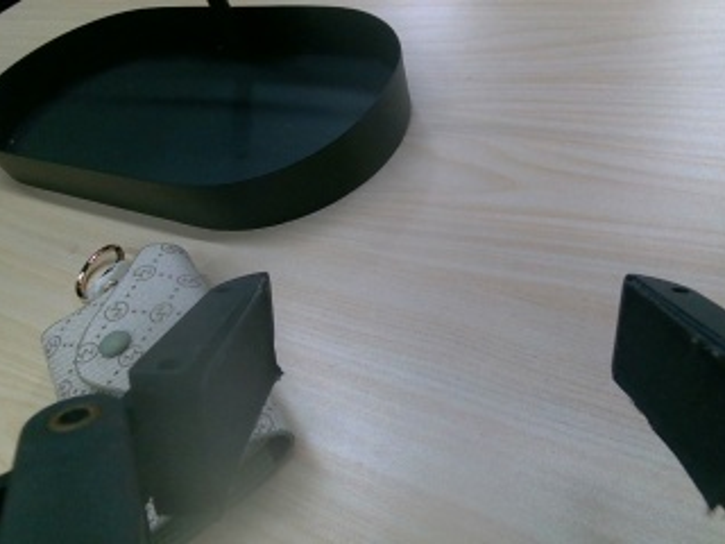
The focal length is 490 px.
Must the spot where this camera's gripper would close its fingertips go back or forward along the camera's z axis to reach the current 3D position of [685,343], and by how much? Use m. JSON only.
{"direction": "back", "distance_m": 0.039}

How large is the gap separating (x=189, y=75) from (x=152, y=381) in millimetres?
333

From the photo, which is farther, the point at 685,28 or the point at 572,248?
the point at 685,28

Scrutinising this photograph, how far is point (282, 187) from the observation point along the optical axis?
219 millimetres

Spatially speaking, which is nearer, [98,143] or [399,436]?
[399,436]

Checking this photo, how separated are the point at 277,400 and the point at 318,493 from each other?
3.7 centimetres

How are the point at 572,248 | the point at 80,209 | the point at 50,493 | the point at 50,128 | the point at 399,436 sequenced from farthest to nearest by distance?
the point at 50,128, the point at 80,209, the point at 572,248, the point at 399,436, the point at 50,493

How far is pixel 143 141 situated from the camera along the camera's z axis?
1.016 ft

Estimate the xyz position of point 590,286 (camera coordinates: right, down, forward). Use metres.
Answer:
(0.083, 0.005, 0.173)

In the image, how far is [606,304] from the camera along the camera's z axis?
0.547ft

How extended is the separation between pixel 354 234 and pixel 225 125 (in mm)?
129

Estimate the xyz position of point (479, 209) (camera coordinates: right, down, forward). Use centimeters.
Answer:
(5.0, -2.7, 20.9)

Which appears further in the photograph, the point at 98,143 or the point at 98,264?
the point at 98,143

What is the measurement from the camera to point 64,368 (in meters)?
0.184

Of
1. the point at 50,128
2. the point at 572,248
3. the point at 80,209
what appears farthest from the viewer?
the point at 50,128

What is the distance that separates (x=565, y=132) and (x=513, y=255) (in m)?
0.077

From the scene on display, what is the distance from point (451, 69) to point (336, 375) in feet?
0.634

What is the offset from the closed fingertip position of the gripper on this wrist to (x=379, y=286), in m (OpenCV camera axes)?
(-0.010, -0.001, 0.086)

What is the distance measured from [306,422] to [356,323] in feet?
0.135

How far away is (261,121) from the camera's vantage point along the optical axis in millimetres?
289

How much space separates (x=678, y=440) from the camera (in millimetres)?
76

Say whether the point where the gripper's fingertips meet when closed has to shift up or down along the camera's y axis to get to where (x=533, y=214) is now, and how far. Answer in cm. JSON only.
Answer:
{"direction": "up", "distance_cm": 3.0}

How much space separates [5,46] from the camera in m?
0.482

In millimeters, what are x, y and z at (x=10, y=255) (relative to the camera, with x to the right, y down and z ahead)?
(-185, -9, 273)

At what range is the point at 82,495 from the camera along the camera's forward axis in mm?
51

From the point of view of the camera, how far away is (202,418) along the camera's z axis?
68 millimetres

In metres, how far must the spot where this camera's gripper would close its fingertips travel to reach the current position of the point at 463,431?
0.063
